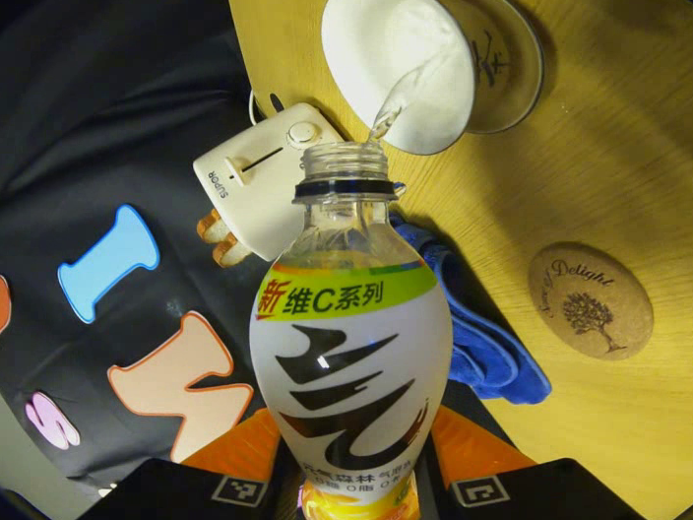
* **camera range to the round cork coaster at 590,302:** 17.2 cm
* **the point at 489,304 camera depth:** 31.3 cm
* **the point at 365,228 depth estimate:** 10.3 cm
